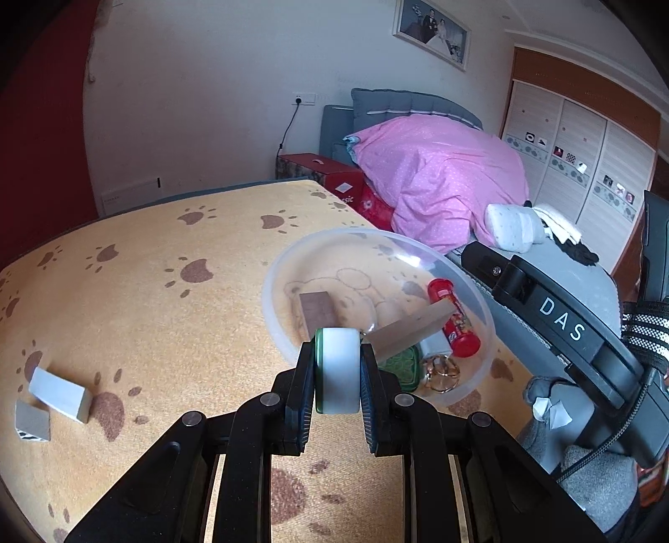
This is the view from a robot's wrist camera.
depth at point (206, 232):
0.313 m
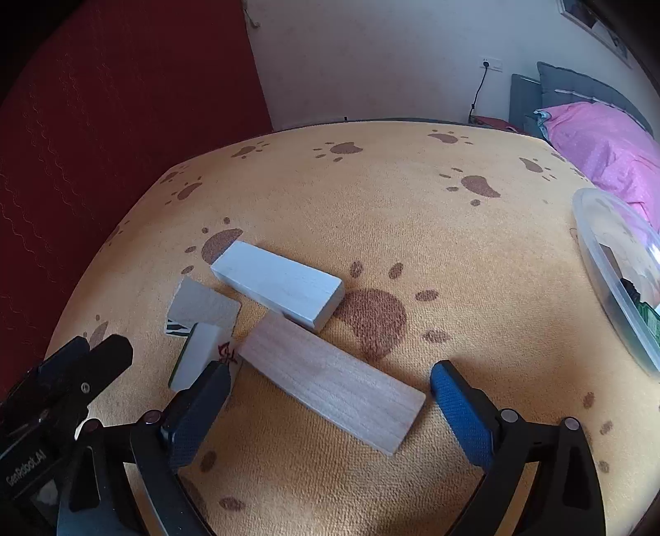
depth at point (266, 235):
0.193 m
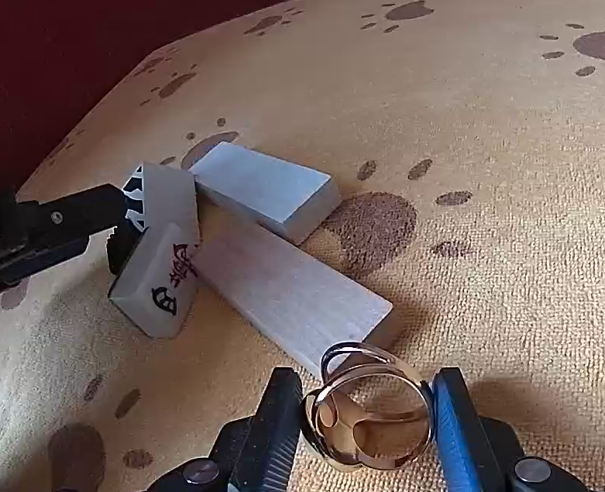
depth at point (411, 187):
0.190 m
